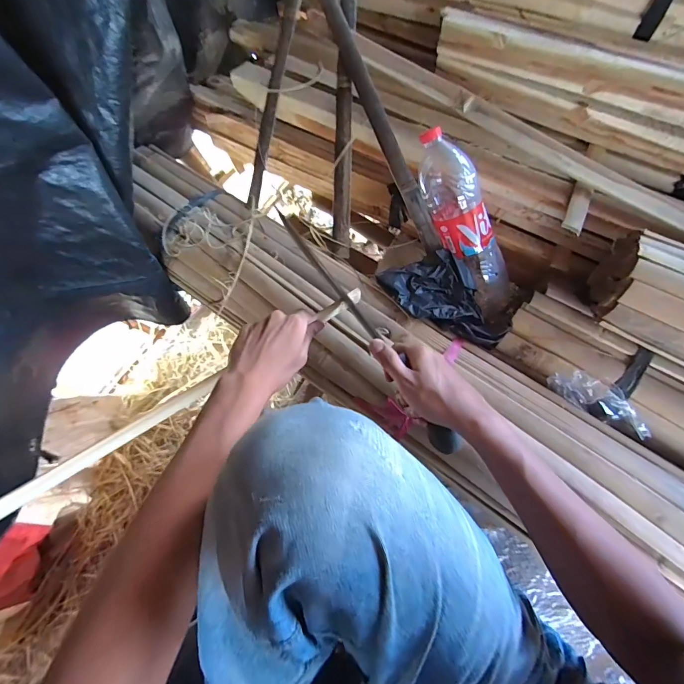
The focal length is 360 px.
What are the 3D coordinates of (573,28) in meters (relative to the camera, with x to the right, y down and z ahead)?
(0.380, -0.514, 0.530)

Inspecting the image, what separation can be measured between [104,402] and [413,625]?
103.7cm

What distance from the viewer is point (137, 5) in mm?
389

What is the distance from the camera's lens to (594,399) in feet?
1.569

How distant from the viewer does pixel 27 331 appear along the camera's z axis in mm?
608

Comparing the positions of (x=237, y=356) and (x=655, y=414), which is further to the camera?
(x=655, y=414)

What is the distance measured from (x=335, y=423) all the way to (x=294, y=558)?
7.5cm

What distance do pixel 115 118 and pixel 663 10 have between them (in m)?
0.773

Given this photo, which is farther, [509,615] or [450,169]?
[450,169]

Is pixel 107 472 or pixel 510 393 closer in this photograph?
pixel 510 393

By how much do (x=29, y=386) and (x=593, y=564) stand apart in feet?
2.697

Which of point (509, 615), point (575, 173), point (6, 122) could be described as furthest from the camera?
point (575, 173)

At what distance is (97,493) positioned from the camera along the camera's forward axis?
1029 mm

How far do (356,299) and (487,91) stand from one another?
412 millimetres

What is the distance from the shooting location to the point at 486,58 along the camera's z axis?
521 mm

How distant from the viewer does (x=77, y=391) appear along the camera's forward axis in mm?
1170

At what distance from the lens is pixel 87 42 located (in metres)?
0.391

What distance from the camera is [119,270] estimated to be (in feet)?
1.961

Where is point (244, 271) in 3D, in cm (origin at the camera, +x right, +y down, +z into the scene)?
(-15.6, -11.7, 57.6)

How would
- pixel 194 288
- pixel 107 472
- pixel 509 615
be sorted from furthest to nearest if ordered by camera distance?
pixel 107 472
pixel 194 288
pixel 509 615

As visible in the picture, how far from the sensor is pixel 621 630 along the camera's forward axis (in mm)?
310

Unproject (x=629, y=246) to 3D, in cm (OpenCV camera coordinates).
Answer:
(39.9, -13.3, 46.5)

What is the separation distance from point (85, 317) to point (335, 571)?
711 mm
